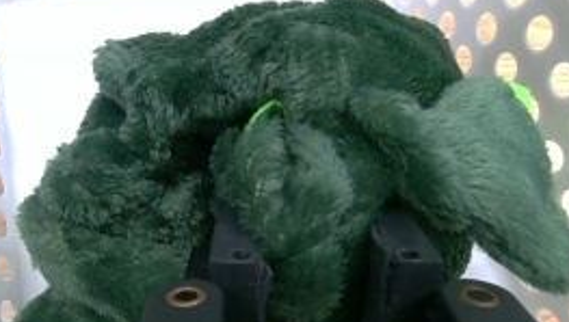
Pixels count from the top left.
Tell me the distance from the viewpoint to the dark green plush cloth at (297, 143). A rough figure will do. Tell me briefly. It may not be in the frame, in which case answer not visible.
Maybe 3 in.

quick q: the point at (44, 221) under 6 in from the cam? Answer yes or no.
Yes.

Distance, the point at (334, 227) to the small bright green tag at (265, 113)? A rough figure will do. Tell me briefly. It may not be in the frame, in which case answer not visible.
1 in

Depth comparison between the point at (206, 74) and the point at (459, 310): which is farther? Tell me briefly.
Farther: the point at (206, 74)

